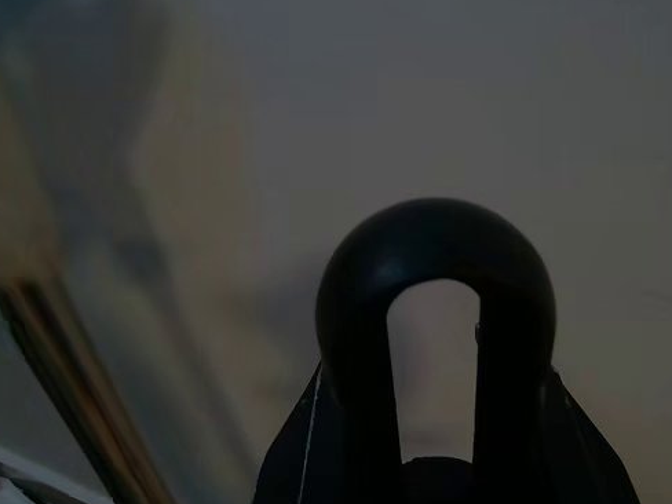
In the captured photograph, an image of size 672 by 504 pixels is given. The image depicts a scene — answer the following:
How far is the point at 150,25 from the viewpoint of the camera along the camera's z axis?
23.2 cm

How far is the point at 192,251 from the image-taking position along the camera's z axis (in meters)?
0.310

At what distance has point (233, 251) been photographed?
0.295m

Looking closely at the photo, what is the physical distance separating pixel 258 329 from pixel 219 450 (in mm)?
158

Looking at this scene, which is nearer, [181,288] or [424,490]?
[424,490]

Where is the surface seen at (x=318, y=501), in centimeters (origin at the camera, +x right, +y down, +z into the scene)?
(-0.2, 2.9, 6.7)

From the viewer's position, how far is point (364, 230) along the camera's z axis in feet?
0.228

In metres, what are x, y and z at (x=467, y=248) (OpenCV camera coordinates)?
(0.015, 0.000, 0.062)

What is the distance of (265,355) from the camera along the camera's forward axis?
0.339 m

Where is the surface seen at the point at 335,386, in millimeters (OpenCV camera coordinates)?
(0, 17, 73)

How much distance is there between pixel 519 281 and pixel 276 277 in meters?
0.232

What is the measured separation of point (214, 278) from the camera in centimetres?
31.6

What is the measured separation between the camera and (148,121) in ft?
0.872

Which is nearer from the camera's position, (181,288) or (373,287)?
(373,287)

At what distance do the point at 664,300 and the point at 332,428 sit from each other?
0.182 m

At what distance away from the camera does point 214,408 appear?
15.80 inches

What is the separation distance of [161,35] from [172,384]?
0.253 metres

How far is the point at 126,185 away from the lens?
299mm
